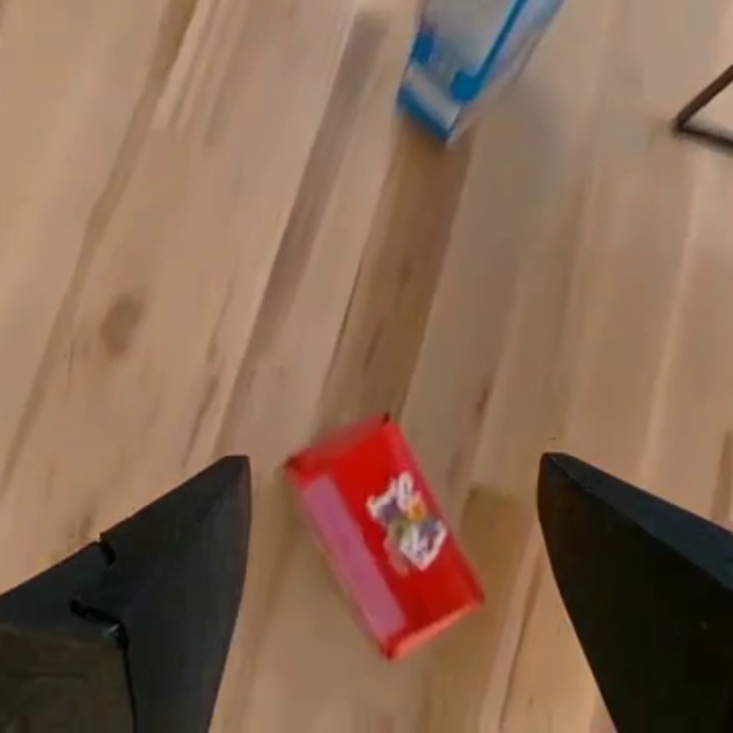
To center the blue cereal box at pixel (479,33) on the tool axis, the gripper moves 5.0 cm right and 9.2 cm up.
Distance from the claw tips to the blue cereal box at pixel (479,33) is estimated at 25.3 cm.
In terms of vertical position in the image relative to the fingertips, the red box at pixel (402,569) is further down.
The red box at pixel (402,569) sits 11.2 cm from the gripper's fingertips.
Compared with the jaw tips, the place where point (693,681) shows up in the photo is lower.
